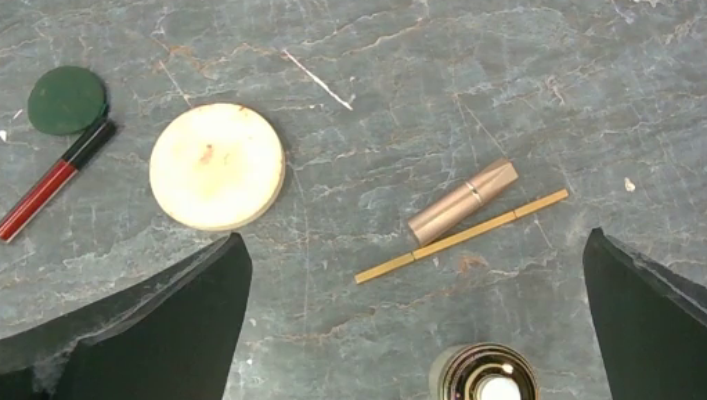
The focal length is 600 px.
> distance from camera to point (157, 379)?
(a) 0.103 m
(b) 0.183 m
(a) 0.103 m
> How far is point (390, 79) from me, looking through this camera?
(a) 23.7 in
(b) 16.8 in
(b) 16.8 in
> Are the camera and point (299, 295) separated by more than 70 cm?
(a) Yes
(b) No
(b) No
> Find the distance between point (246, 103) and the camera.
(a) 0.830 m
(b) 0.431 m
(b) 0.431 m
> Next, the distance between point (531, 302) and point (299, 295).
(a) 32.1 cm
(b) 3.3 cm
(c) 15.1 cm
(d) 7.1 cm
(c) 15.1 cm
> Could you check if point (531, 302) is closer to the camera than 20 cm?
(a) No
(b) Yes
(a) No
